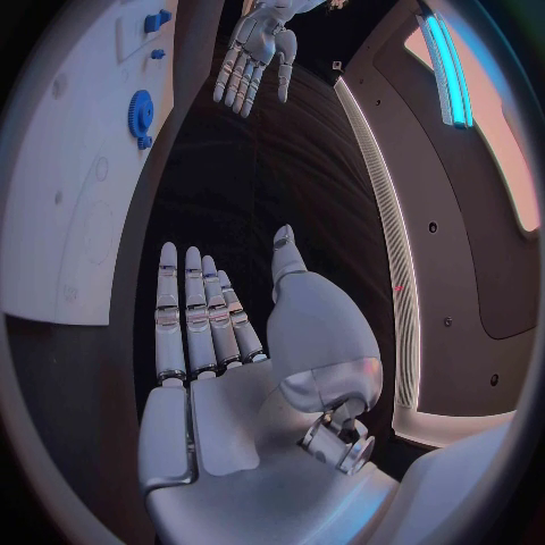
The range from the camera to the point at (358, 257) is 96.7 cm.
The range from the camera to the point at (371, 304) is 94.8 cm.
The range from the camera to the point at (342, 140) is 127.4 cm.
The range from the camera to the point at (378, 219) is 121.2 cm.
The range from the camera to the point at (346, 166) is 117.0 cm.
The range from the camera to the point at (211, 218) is 62.4 cm.
